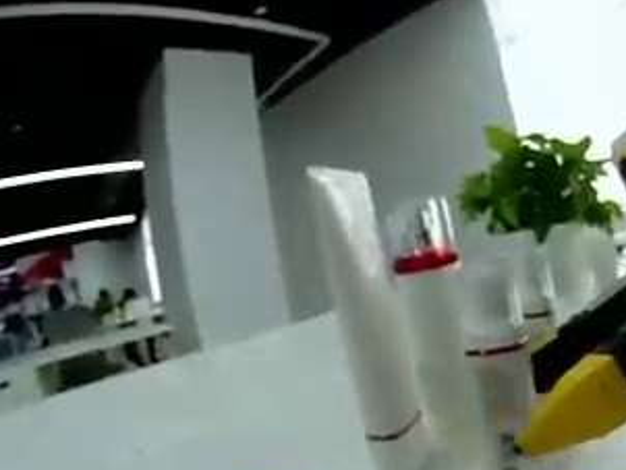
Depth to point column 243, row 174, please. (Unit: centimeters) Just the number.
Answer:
315.0
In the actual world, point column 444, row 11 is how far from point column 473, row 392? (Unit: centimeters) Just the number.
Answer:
310.5
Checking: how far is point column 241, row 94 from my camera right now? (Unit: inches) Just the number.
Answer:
128.4
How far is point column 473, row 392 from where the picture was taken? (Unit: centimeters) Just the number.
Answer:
18.9
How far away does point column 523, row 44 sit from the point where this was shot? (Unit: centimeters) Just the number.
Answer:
229.8
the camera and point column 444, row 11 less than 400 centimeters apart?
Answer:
Yes.
